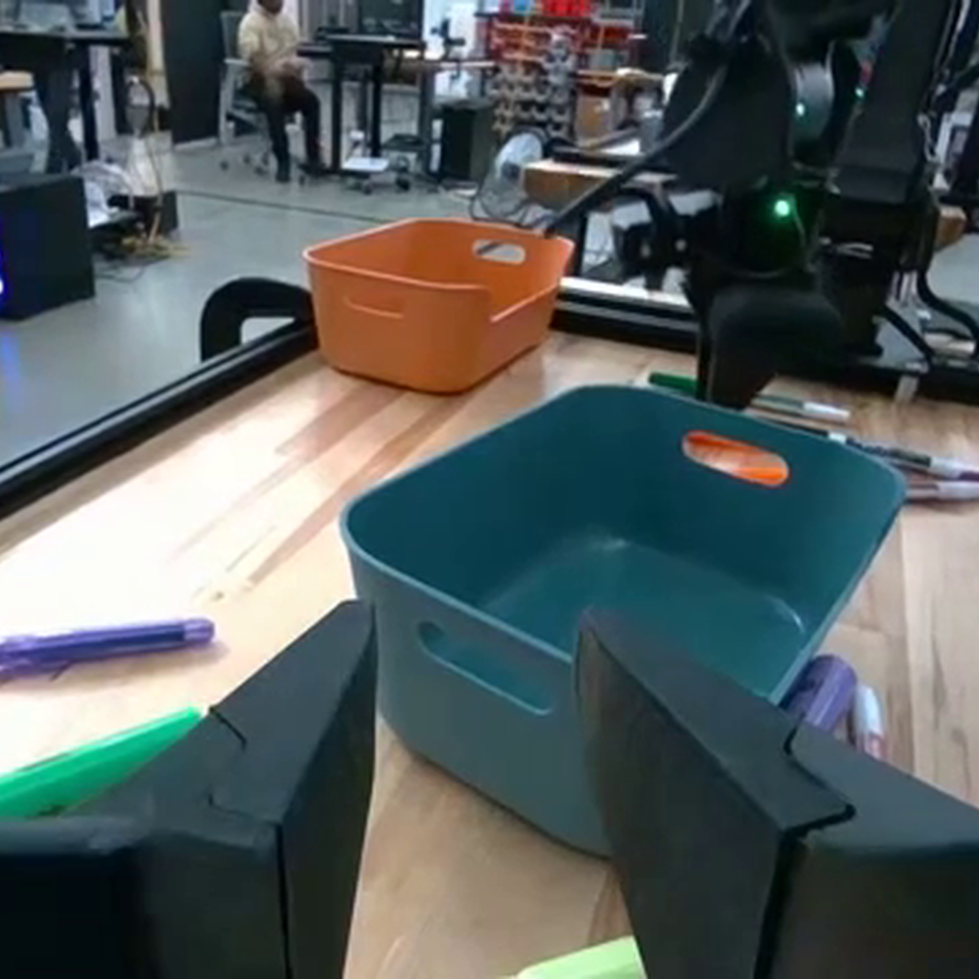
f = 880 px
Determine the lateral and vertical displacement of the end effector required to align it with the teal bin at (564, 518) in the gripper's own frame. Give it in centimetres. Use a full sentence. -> To center the teal bin at (564, 518) on the tool axis, the gripper moves 6.2 centimetres right and 9.8 centimetres down.
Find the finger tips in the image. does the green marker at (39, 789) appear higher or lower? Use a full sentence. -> In the image, the green marker at (39, 789) appears lower than the finger tips.
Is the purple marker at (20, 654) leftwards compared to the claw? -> Yes
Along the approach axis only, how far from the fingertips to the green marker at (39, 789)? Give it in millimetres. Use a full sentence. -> The remaining forward travel before the fingers are even with the green marker at (39, 789) is 127 millimetres.
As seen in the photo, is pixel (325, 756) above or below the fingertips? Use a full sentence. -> Pixel (325, 756) appears below the fingertips in the photo.
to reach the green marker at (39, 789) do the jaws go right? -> No
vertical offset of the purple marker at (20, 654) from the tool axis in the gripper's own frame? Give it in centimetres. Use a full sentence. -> For the arm to point straight at the purple marker at (20, 654), its up/down shift in the gripper's frame is 11.5 centimetres down.
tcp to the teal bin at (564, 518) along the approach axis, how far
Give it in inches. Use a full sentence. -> The remaining forward travel before the fingers are even with the teal bin at (564, 518) is 11.7 inches.
